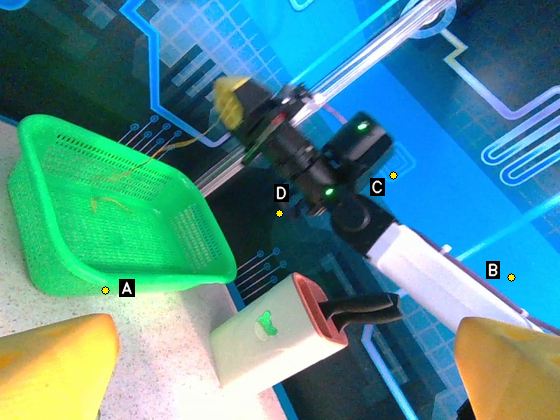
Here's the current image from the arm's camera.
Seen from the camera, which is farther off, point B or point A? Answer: Point B
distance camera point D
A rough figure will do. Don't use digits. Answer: Eighty-six centimetres
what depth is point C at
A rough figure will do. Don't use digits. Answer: Seventy-six centimetres
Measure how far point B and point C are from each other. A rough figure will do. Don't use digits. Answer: Thirty centimetres
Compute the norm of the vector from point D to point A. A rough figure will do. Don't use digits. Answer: Forty-seven centimetres
